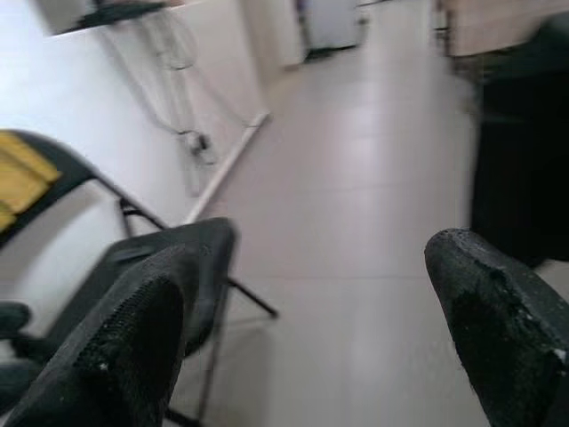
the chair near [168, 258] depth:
88 mm
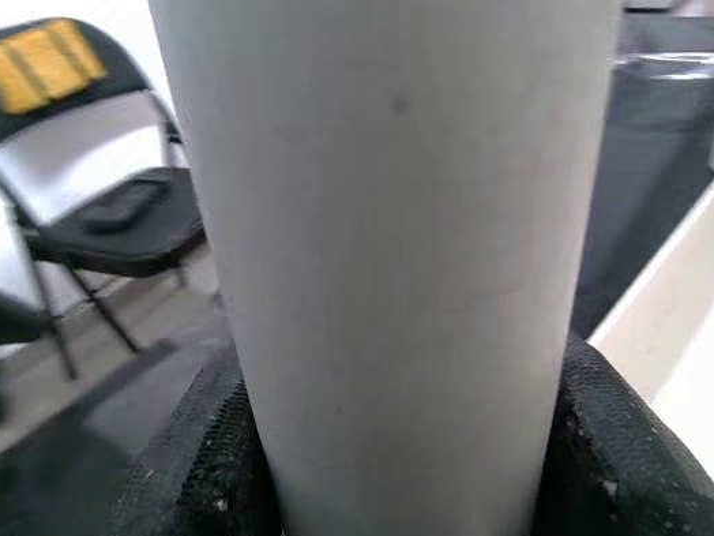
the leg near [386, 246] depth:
52 mm
